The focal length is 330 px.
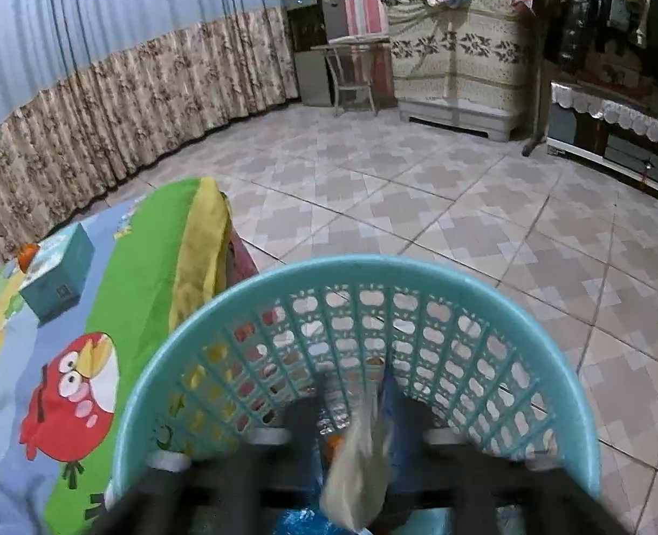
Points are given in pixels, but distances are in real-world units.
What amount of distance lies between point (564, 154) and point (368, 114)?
1295mm

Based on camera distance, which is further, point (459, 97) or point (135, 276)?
point (459, 97)

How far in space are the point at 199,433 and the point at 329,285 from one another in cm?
13.1

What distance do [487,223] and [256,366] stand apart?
998 millimetres

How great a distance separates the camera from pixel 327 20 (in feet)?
6.60

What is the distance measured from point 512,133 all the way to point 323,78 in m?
1.49

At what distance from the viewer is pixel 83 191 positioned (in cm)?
182.1

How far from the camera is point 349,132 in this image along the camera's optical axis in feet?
6.09

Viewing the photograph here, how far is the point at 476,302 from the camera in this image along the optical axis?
177 millimetres

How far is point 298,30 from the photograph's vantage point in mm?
2175

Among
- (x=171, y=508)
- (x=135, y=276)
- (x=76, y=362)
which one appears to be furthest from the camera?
(x=135, y=276)

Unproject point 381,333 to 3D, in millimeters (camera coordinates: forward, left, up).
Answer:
(236, -38, -48)

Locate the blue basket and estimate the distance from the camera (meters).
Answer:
(559, 397), 0.124 meters

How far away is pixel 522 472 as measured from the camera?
0.198ft

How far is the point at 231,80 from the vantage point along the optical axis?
226.6 cm

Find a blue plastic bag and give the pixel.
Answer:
(305, 532)

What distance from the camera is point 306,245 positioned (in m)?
1.06

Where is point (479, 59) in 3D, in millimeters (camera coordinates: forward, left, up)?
(1302, -724, 1062)

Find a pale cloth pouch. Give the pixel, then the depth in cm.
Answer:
(354, 477), 8.3 cm

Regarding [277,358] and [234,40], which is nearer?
[277,358]
